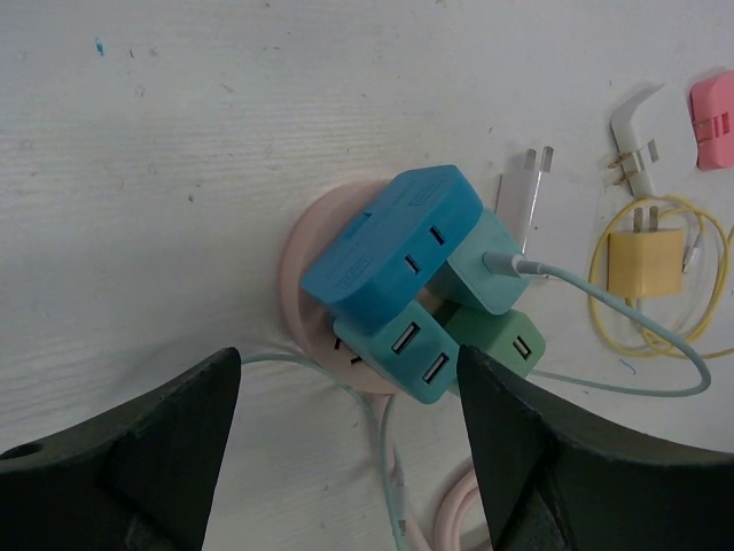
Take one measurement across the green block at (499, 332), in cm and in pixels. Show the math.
Real size ≈ 3.9 cm
Opposite edges: (456, 310), (542, 355)
Size in pixels = √((542 - 456)² + (355 - 310)²) = 97 px
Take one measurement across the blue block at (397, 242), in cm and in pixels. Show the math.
Real size ≈ 6.2 cm
Opposite edges: (333, 315), (459, 172)
Size in pixels = √((459 - 333)² + (315 - 172)²) = 191 px
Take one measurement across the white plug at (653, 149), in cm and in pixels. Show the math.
Real size ≈ 6.7 cm
Opposite edges: (653, 87), (653, 195)
Size in pixels = 195 - 87 = 108 px
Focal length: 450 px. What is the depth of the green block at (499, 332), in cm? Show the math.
Depth = focal length · real size / size in pixels = 450 · 3.9 / 97 = 18.1 cm
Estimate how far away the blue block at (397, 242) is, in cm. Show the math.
Depth = focal length · real size / size in pixels = 450 · 6.2 / 191 = 14.6 cm
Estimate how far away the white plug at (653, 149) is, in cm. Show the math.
Depth = focal length · real size / size in pixels = 450 · 6.7 / 108 = 27.9 cm
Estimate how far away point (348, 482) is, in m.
0.237
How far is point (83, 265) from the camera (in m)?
0.173
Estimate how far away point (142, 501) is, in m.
0.083
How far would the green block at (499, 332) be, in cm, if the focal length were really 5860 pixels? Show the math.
Depth = focal length · real size / size in pixels = 5860 · 3.9 / 97 = 235.6 cm
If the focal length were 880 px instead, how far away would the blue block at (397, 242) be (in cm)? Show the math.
Depth = focal length · real size / size in pixels = 880 · 6.2 / 191 = 28.6 cm
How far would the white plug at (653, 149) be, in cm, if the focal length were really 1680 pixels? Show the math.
Depth = focal length · real size / size in pixels = 1680 · 6.7 / 108 = 104.2 cm
